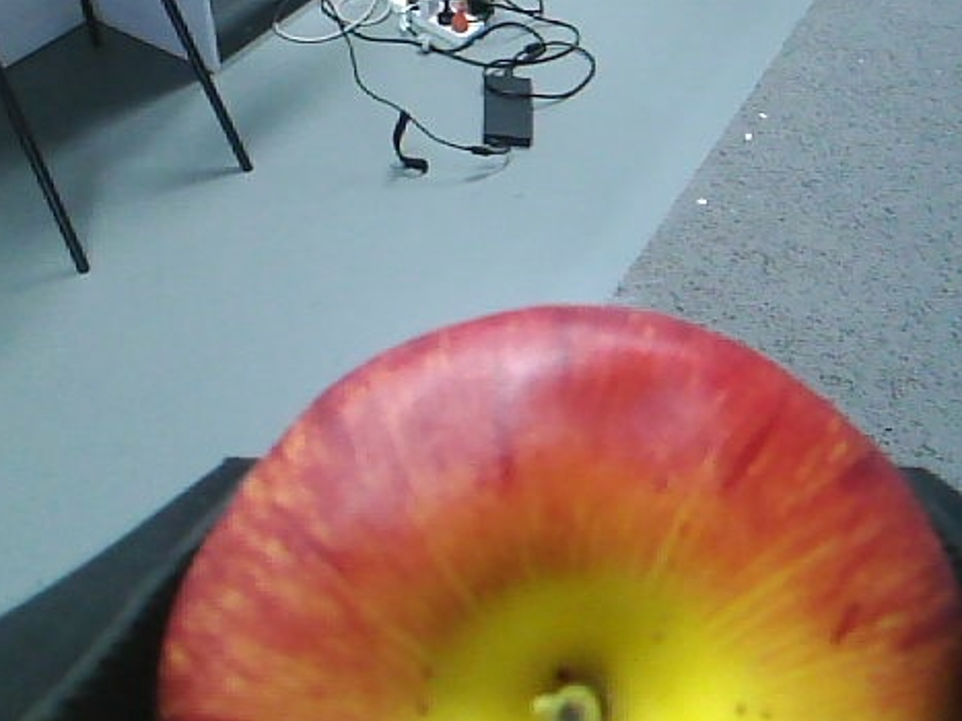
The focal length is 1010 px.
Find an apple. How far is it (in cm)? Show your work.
Location: (565, 561)
Endpoints: (196, 557), (944, 557)
Size in the image = 944 - 196 = 748 px
Actual size: about 6.5 cm
Depth = focal length * actual size / size in the image = 1010 * 6.5 / 748 = 8.8 cm
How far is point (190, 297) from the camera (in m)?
1.681
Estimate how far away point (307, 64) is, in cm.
215.1
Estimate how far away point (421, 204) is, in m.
1.898
